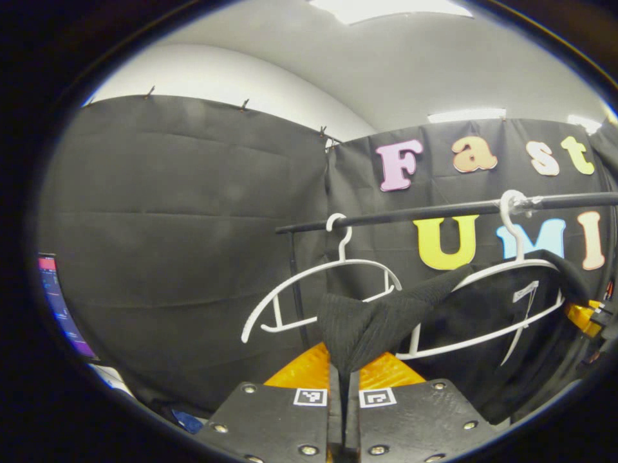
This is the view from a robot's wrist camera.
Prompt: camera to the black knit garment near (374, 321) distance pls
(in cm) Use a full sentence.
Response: The scene depth at the black knit garment near (374, 321) is 11.3cm.

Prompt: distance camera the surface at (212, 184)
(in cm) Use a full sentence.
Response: In this image, the depth of the surface at (212, 184) is roughly 82.2cm.

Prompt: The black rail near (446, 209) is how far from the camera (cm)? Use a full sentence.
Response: Measured from the camera, the black rail near (446, 209) is 23.5cm away.

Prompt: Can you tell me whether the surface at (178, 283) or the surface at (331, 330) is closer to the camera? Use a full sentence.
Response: Comparing the surface at (178, 283) with the surface at (331, 330), the nearer to the camera is the surface at (331, 330).

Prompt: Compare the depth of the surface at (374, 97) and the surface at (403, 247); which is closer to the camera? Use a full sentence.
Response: Of the surface at (403, 247) and the surface at (374, 97), the one nearer the lens is the surface at (403, 247).

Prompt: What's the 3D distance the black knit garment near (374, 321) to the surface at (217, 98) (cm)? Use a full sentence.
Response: The direct distance between the black knit garment near (374, 321) and the surface at (217, 98) works out to 137.0cm.

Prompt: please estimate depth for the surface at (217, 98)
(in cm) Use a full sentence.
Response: Measured from the camera, the surface at (217, 98) is 88.2cm away.

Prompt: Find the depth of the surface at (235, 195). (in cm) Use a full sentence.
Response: From the lens, the surface at (235, 195) is about 89.7cm away.

